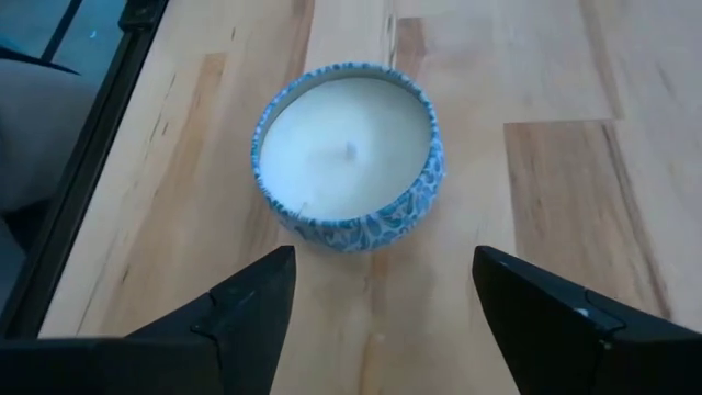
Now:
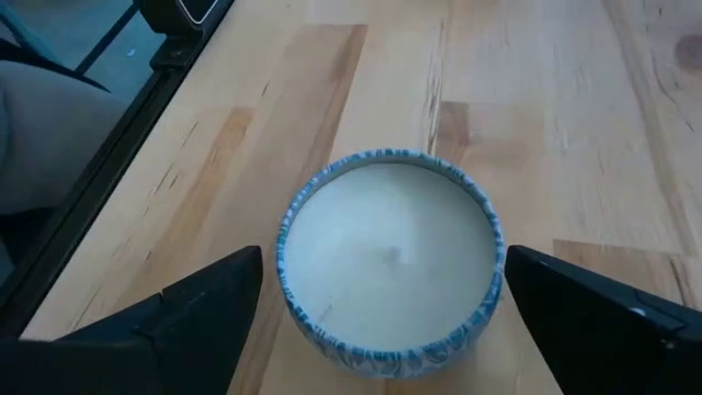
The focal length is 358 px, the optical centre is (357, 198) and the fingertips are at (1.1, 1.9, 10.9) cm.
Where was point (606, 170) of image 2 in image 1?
[548, 56]
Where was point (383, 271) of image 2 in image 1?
[346, 166]
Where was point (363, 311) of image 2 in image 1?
[330, 198]
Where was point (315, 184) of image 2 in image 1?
[278, 104]
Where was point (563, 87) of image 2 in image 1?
out of view
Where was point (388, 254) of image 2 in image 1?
[347, 151]
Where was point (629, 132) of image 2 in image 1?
[568, 20]
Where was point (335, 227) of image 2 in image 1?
[303, 138]
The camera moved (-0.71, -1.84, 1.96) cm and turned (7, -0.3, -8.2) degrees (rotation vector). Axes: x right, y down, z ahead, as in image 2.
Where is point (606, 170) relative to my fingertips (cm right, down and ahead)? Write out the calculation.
Match in image 1: (548, 56)
Lens distortion: small
With the camera's turn undone = (548, 56) rotated by (-7, 0.3, 8.2) degrees = (558, 131)
Disparity in x = 558 - 606 = -48 px
Pixels from centre = 558 - 357 = 201 px
Depth = (focal length * move right - pixels from centre * move ahead) / disparity = (358 * (-0.71) - 201 * 1.96) / (-48) = (-254.18 - 393.96) / (-48) = -648.14 / (-48) = 13.5 cm
Right of the camera = (x - centre x) * depth / focal length = (606 - 357) * 13.5 / 358 = 9.4 cm
Down from the camera = (y - centre y) * depth / focal length = (170 - 198) * 13.5 / 358 = -1.1 cm
From the fingertips = (right, down, depth) - fingertips = (9.4, -1.1, 13.5) - (1.1, 1.9, 10.9) = (8.3, -3.0, 2.6) cm
Between the fingers? no
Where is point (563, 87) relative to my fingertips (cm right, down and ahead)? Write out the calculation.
Match in image 1: out of view, so can't triangulate
Estimated depth ≈ 16.3 cm
Right of the camera = (x - centre x) * depth / focal length = (563 - 357) * 16.3 / 358 = 9.4 cm
Down from the camera = (y - centre y) * depth / focal length = (87 - 198) * 16.3 / 358 = -5.1 cm
From the fingertips = (right, down, depth) - fingertips = (9.4, -5.1, 16.3) - (1.1, 1.9, 10.9) = (8.3, -7.0, 5.4) cm
Between the fingers? no
